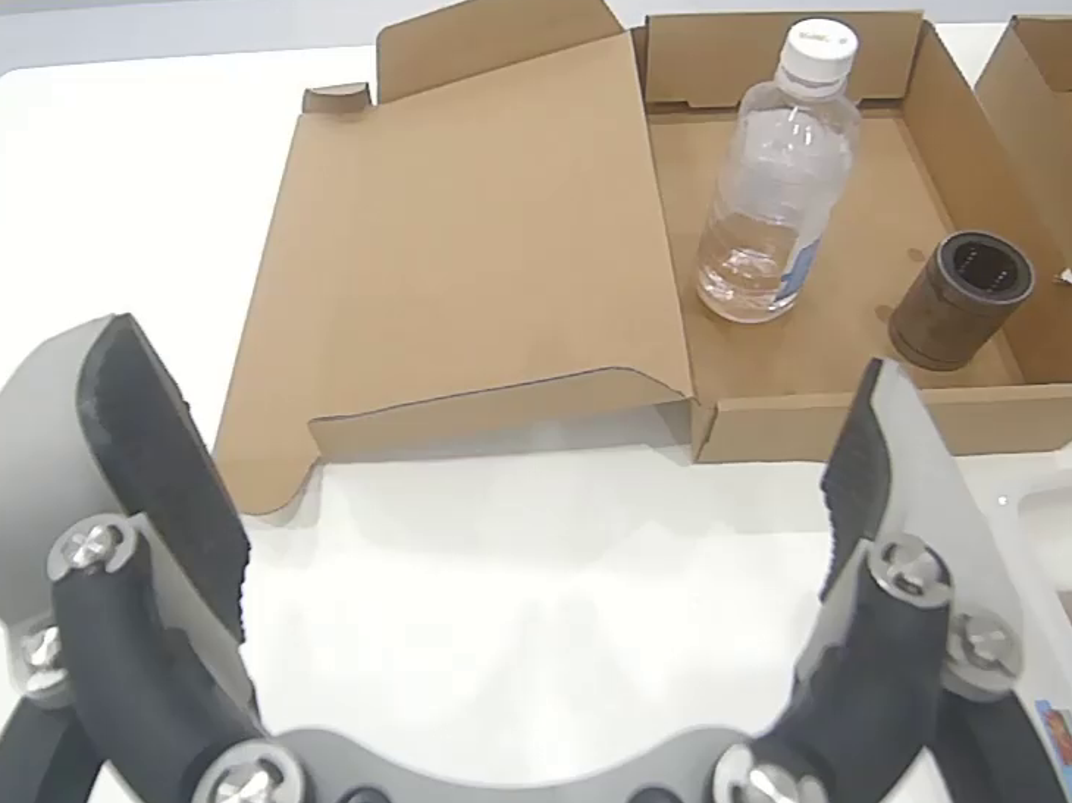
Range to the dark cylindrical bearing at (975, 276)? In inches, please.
15.2 in
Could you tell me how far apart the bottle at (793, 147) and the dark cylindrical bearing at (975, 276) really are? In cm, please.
15.2 cm
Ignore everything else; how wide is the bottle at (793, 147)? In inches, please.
2.3 in
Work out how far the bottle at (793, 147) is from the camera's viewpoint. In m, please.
0.325 m
